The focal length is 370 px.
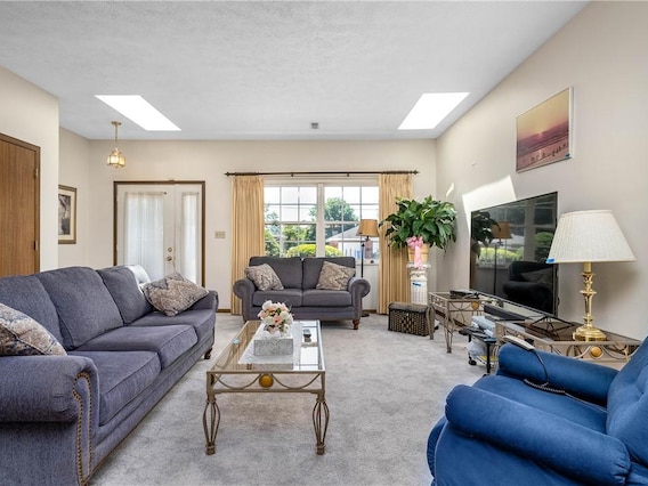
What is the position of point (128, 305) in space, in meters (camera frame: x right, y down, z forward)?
(-1.73, 0.55, 3.19)

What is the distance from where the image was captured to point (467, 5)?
2701mm

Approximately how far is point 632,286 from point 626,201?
1.77 feet

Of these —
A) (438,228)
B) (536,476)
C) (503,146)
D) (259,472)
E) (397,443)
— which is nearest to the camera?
(536,476)

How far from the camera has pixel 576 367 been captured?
1.74m

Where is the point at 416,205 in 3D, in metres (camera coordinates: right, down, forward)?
(1.37, -0.55, 5.55)

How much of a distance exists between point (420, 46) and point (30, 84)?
13.2ft

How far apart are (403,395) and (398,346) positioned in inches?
54.4

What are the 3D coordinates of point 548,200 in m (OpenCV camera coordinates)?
(1.60, -0.31, 2.72)

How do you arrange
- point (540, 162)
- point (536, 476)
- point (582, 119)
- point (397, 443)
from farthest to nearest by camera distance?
point (540, 162) → point (582, 119) → point (397, 443) → point (536, 476)

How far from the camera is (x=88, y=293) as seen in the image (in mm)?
2712

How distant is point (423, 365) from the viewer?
140 inches

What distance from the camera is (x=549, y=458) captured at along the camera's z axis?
110cm

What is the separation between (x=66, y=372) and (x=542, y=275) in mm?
2925

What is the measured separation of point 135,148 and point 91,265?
6.85 ft

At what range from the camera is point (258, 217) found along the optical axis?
605 cm

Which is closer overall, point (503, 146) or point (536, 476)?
point (536, 476)

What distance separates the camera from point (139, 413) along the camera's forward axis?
7.08 ft

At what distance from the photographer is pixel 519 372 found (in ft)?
6.04

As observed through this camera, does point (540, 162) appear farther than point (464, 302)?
No

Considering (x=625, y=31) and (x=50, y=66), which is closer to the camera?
(x=625, y=31)

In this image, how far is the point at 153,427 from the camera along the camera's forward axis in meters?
2.28

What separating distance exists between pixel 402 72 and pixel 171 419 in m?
3.62
